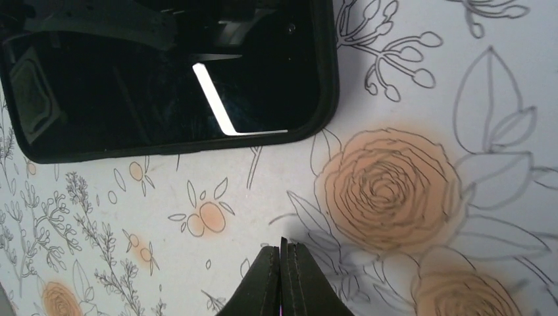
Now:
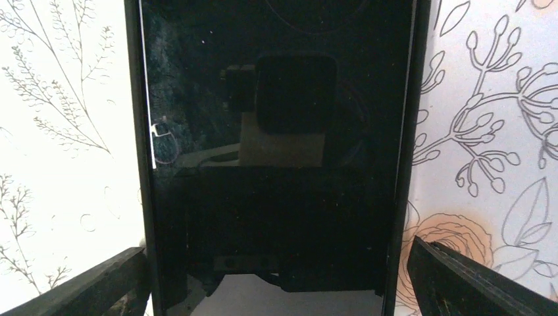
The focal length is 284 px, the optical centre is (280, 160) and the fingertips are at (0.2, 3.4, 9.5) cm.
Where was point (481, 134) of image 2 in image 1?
[375, 26]
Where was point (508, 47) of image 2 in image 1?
out of view
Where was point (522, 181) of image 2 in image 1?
[457, 63]
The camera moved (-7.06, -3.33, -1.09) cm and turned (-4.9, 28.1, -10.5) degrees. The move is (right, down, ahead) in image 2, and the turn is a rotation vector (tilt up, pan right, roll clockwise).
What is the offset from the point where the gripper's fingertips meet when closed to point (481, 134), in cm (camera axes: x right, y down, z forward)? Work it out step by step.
In image 1: (375, 26)
Lens distortion: small
Corrected for the turn = (375, 26) rotated by (4.9, -28.1, 10.5) degrees = (258, 11)
Shift in x = 258 - 481 = -223 px
Pixels from centre = 258 - 280 = -22 px
Depth = (focal length · move right - pixels from centre · move ahead) / shift = (284 · (-7.06) - (-22) · (-1.09)) / (-223) = (-2005.04 - 23.98) / (-223) = -2029.02 / (-223) = 9.1 cm
Right of the camera ≈ 6.6 cm
Down from the camera ≈ -0.8 cm
Offset = (right, down, depth) - fingertips = (6.6, -0.8, 9.1) - (0.2, 3.4, 9.5) = (6.4, -4.2, -0.4) cm
Would the fingertips close on that exact spot? no
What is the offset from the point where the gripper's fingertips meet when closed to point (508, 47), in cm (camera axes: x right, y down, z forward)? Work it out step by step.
In image 1: out of view, so can't triangulate
Depth ≈ 8.4 cm
Right of the camera = (x - centre x) · depth / focal length = (508 - 280) · 8.4 / 284 = 6.7 cm
Down from the camera = (y - centre y) · depth / focal length = (47 - 160) · 8.4 / 284 = -3.3 cm
Offset = (right, down, depth) - fingertips = (6.7, -3.3, 8.4) - (0.2, 3.4, 9.5) = (6.5, -6.7, -1.1) cm
Would the fingertips close on that exact spot? no
